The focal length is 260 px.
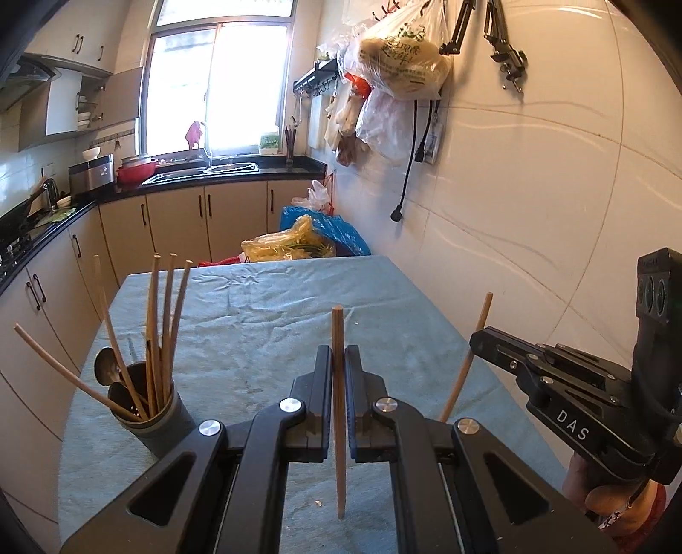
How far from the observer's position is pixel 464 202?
547 millimetres

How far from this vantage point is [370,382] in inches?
3.67

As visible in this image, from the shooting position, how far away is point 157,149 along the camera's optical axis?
1484 millimetres

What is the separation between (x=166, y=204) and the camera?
1204mm

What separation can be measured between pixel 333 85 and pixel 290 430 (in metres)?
1.56

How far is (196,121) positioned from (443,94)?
1.51 metres

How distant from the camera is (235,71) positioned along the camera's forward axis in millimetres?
1353

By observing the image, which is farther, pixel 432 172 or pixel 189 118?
pixel 189 118

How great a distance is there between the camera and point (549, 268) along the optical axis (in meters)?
0.36

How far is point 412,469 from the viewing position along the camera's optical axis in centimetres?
5.2

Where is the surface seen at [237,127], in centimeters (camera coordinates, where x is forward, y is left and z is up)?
(162.5, 77.3, 120.7)

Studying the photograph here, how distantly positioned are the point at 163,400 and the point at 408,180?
2.605 feet

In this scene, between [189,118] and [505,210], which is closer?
[505,210]

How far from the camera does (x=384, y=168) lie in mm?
856

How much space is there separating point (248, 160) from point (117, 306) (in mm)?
1620

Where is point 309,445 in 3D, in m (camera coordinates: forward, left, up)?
(0.067, 0.009, -0.047)

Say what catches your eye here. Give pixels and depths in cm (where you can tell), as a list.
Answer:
- blue-cloth table (277,298): 51.0 cm
- upright chopstick (339,426)
- white tiled wall (533,192): 37.0 cm
- dangling plug (397,211): 77.3 cm
- metal spoon (105,367)
- dark grey utensil holder (158,420): 17.6 cm
